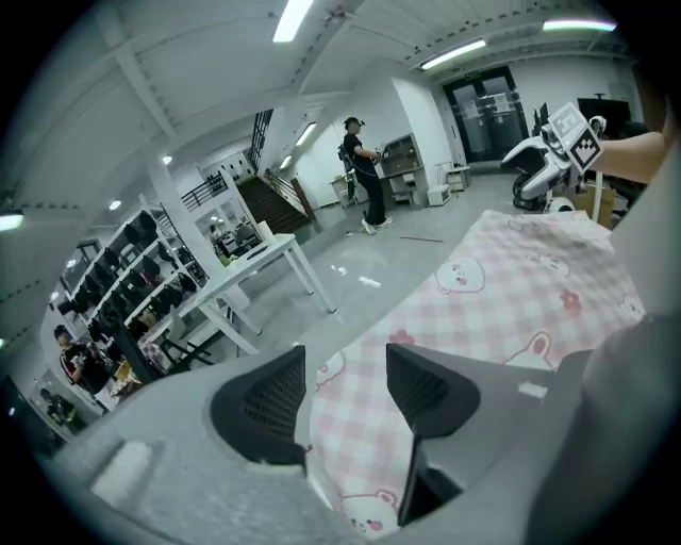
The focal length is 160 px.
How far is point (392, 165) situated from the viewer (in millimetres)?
2811

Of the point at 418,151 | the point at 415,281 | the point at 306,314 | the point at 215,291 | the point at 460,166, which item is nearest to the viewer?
the point at 215,291

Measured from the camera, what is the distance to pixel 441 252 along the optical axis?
1454 millimetres

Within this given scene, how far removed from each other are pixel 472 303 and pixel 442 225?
2.125 m

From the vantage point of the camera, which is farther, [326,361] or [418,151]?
[418,151]

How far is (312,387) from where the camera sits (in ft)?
2.821

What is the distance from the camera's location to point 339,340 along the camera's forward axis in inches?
43.98

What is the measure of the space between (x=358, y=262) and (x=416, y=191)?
1.745 m

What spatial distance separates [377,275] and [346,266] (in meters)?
0.518

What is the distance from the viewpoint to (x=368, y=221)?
107.90 inches

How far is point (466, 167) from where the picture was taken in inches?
101.00

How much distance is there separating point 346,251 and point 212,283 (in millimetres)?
1772

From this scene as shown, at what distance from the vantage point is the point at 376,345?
0.206m

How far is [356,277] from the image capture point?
1.723 metres

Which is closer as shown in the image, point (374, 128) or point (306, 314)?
point (306, 314)

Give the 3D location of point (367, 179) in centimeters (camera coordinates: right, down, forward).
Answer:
(38.4, -135.8, 230.6)

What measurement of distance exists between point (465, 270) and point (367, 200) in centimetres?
377.2

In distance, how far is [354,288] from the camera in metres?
1.570

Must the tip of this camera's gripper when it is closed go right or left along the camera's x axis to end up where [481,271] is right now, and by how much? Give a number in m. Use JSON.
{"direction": "right", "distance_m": 0.212}

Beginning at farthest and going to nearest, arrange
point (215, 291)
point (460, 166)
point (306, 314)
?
point (460, 166)
point (306, 314)
point (215, 291)

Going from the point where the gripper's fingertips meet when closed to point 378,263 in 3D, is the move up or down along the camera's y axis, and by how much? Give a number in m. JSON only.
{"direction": "up", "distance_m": 0.086}

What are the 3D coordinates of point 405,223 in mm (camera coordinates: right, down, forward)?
(1002, -691, 2409)

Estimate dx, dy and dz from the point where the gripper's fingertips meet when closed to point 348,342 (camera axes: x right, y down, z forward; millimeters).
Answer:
(31, 487, 963)

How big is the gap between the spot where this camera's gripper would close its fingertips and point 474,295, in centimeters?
19.8

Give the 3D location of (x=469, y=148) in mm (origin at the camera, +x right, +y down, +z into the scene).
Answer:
(3483, -3244, 3098)

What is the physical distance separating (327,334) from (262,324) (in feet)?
3.090

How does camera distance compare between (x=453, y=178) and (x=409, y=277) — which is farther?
(x=453, y=178)
